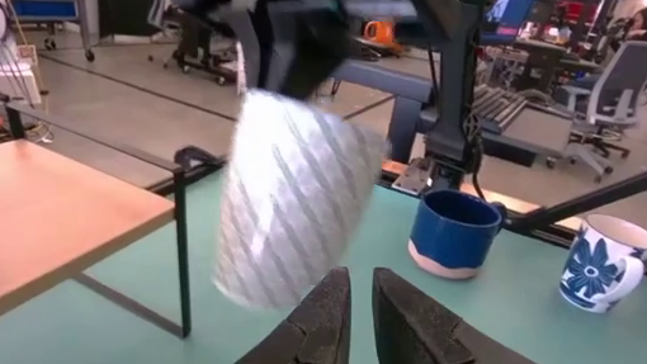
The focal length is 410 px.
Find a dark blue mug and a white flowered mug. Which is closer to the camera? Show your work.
Dark blue mug: pixel (449, 258), depth ≈ 52.8 cm
White flowered mug: pixel (615, 247), depth ≈ 47.9 cm
Compare the depths: 47.9 < 52.8
Answer: white flowered mug
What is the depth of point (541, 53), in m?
3.672
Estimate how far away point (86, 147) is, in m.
2.805
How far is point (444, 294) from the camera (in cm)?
51.2
